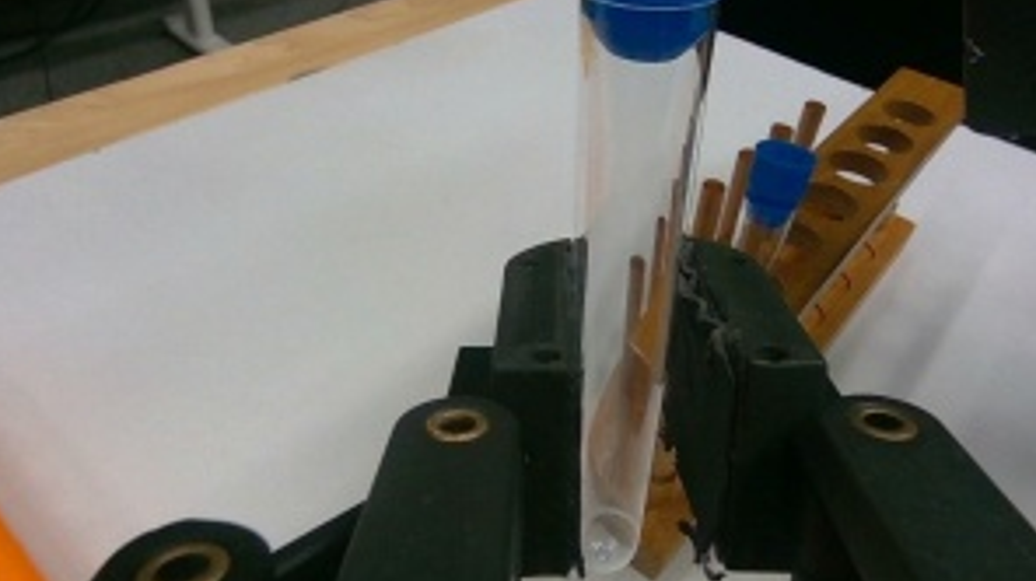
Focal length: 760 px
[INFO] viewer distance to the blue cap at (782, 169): 20 cm.
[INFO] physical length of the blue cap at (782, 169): 2 cm.
